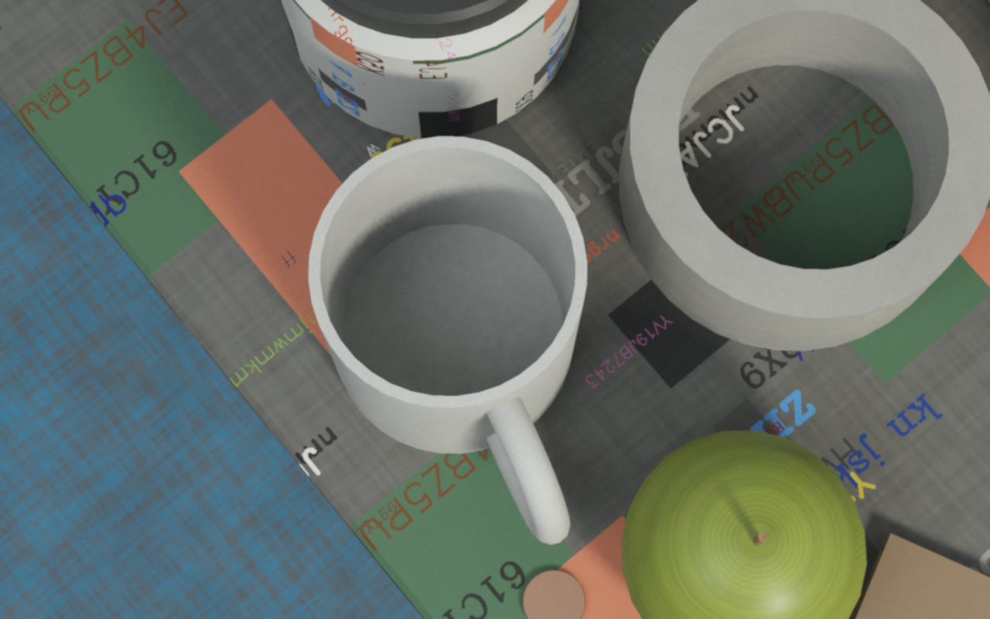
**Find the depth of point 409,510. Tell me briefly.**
Maybe 23.2 inches.

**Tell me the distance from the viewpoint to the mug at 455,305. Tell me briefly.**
About 23.5 inches.

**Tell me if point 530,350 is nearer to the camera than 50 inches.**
Yep.

